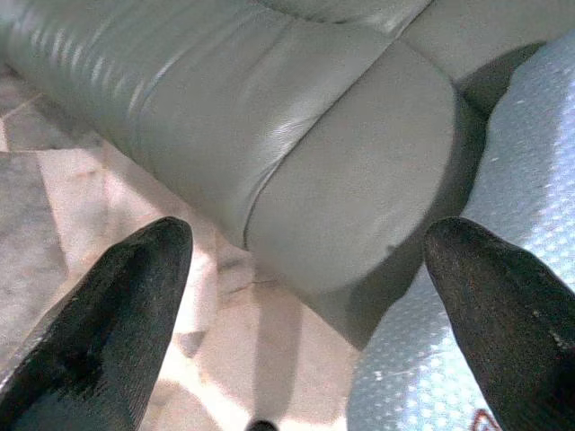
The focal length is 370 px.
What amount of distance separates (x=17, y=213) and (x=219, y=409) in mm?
578

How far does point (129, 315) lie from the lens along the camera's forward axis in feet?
0.213

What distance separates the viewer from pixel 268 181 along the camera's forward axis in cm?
30.7

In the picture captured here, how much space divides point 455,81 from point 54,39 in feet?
1.289

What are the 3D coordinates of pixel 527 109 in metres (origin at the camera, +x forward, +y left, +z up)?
(0.289, -0.190, 0.080)

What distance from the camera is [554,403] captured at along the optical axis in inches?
2.39

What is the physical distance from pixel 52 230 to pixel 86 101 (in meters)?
0.500

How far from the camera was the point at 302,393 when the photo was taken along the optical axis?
2.093 ft

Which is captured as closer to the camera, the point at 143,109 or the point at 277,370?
the point at 143,109

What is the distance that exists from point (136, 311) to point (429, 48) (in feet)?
1.249

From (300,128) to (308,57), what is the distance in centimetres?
7.6

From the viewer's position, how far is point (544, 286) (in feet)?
0.216

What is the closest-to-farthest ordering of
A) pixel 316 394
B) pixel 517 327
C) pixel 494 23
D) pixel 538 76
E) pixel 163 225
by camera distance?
1. pixel 517 327
2. pixel 163 225
3. pixel 538 76
4. pixel 494 23
5. pixel 316 394

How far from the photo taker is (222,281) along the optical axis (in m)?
0.697

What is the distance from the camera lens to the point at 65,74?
0.359m

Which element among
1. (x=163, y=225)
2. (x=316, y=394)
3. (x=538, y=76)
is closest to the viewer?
(x=163, y=225)

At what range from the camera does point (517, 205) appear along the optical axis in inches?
10.06

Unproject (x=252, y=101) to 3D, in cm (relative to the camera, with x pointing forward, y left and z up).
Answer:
(31.6, 3.1, 9.4)

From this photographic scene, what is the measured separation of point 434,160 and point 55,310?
30.1 cm

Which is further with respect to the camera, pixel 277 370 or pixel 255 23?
pixel 277 370

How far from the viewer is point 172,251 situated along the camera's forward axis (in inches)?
3.46

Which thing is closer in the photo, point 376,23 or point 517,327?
point 517,327

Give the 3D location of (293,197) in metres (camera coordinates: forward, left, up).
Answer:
(0.304, -0.004, 0.010)
